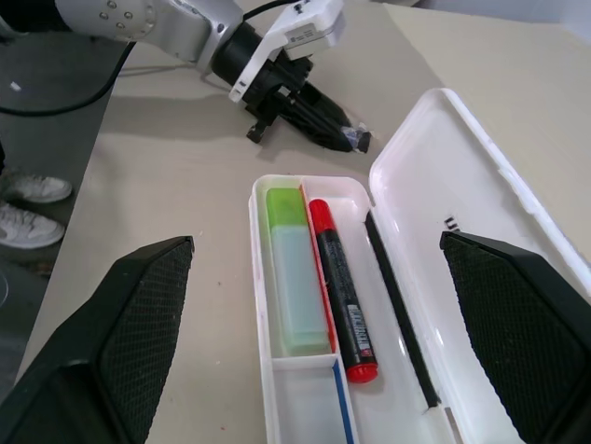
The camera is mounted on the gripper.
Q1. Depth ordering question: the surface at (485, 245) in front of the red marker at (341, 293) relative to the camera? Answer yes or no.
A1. Yes

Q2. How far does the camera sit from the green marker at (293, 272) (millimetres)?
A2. 225 mm or so.

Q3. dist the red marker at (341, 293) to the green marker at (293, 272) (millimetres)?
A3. About 32 mm apart.

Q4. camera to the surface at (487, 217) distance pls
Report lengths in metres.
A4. Estimated at 0.190 m.

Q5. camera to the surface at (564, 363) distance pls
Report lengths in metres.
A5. About 0.061 m from the camera.

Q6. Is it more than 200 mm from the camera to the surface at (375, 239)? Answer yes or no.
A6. Yes

